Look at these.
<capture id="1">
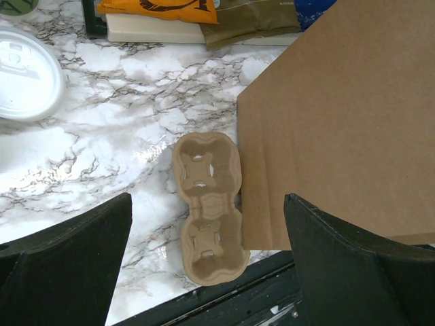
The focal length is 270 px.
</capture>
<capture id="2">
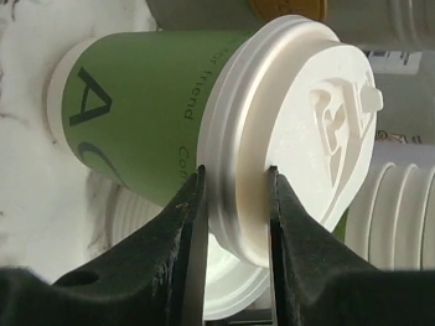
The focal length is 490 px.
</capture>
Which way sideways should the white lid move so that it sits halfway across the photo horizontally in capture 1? right
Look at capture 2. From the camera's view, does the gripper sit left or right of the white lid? left
